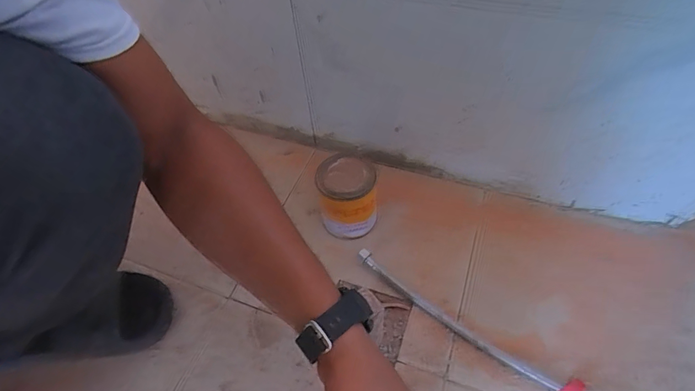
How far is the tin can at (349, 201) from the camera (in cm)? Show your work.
Edges: (345, 153), (345, 238)
Actual span ≈ 12.3 cm
Span in the image = 238 - 153 = 85 px
Focal length ≈ 380 px
Depth = focal length · actual span / span in the image = 380 · 12.3 / 85 = 55.0 cm
